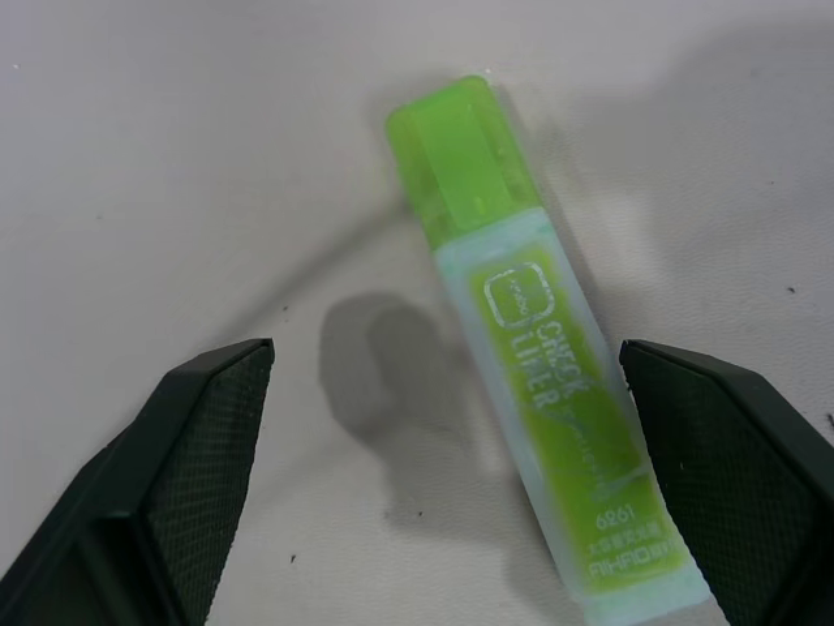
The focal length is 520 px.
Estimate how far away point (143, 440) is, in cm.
6.3
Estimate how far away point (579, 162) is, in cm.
11.3
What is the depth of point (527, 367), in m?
0.10
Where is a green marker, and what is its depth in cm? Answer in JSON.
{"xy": [542, 393], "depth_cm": 9.6}
